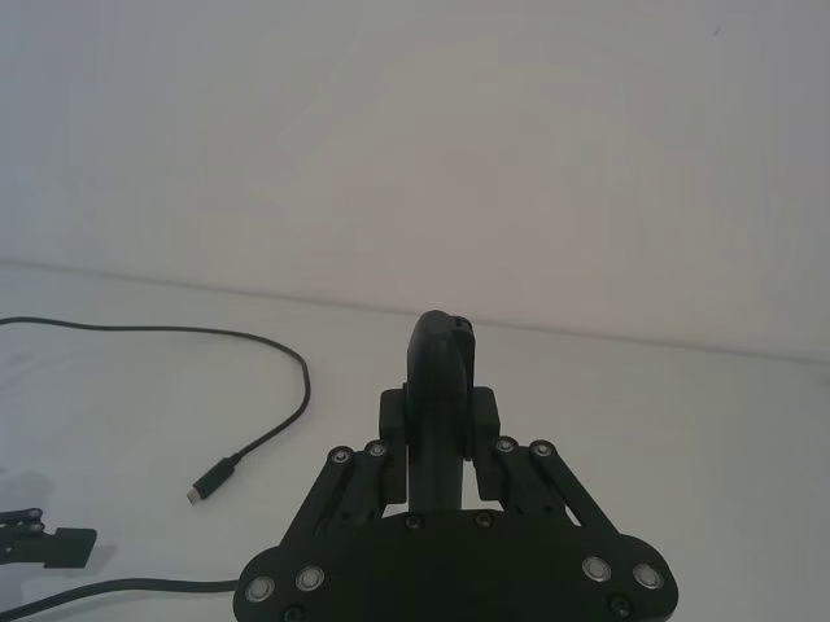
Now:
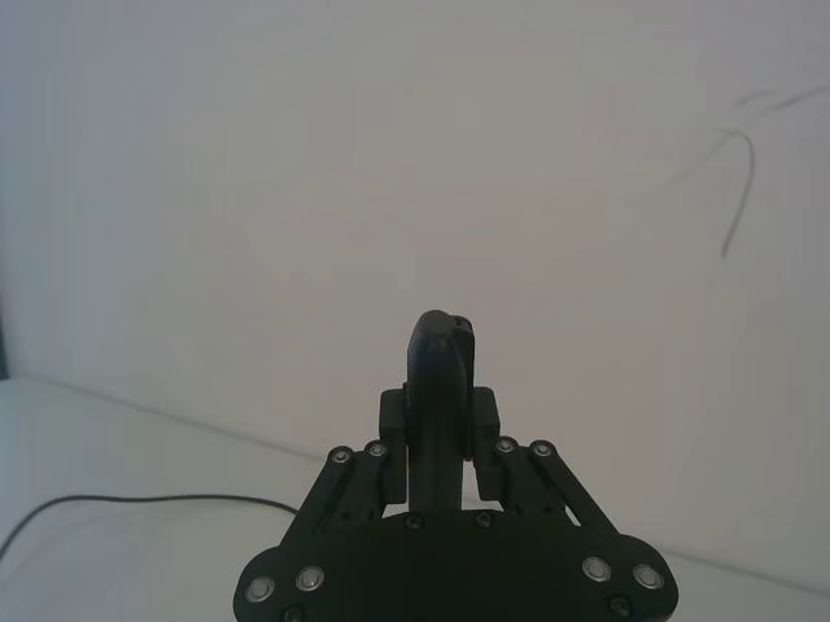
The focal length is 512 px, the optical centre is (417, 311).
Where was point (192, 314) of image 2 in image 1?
[116, 148]
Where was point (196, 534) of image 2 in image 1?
[164, 371]
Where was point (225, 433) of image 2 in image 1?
[180, 283]
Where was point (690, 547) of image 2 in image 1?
[680, 334]
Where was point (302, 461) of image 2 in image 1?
[271, 300]
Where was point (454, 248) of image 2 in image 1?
[420, 19]
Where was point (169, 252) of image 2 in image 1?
[71, 69]
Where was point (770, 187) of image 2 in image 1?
out of view
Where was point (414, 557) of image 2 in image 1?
on the gripper
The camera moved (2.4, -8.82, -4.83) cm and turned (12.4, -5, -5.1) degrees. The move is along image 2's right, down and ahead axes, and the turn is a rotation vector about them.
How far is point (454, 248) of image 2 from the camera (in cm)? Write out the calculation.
In image 1: (420, 19)
Lens distortion: small
Without the rotation = (420, 19) rotated by (-12.4, 5, 5.1) degrees = (482, 153)
Parallax in y = 153 − 248 = -95 px
Pixels from centre = 153 − 311 = -158 px
Depth = (focal length × move down − pixels from centre × move ahead) ÷ parallax = (512 × (-8.82) − (-158) × (-4.83)) ÷ (-95) = (-4515.84 − 763.14) ÷ (-95) = -5278.98 ÷ (-95) = 55.6 cm
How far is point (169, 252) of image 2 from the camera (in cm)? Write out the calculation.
In image 1: (71, 69)
Lens distortion: small
Without the rotation = (71, 69) rotated by (-12.4, 5, 5.1) degrees = (170, 178)
Parallax in y = 178 − 252 = -74 px
Pixels from centre = 178 − 311 = -133 px
Depth = (focal length × move down − pixels from centre × move ahead) ÷ parallax = (512 × (-8.82) − (-133) × (-4.83)) ÷ (-74) = (-4515.84 − 642.39) ÷ (-74) = -5158.23 ÷ (-74) = 69.7 cm
